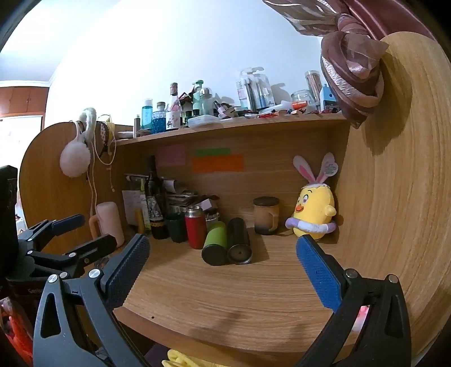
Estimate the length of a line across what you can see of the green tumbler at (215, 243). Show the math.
Actual size ≈ 5.9 cm
Opposite edges: (204, 243), (227, 243)
Size in the image = 227 - 204 = 23 px
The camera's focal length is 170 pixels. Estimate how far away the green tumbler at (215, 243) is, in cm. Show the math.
Depth = focal length × actual size / size in the image = 170 × 5.9 / 23 = 43.6 cm
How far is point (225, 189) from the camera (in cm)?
68.3
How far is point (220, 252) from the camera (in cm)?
41.8
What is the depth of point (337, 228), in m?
0.45
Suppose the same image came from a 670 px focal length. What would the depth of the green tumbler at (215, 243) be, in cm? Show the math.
Depth = focal length × actual size / size in the image = 670 × 5.9 / 23 = 171.9 cm
